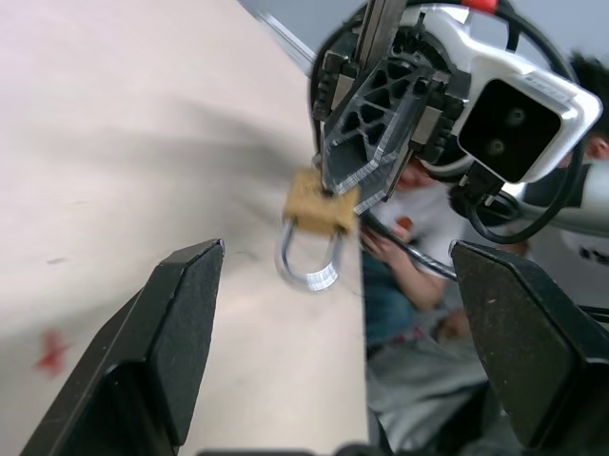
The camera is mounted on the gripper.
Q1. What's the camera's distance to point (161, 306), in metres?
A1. Roughly 0.068 m.

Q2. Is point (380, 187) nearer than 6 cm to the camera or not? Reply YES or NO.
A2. NO

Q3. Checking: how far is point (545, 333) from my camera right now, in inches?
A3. It's about 2.6 in away.

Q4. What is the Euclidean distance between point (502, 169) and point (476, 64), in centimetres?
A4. Around 5.1 cm, point to point.

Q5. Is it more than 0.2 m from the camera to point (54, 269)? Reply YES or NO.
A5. NO

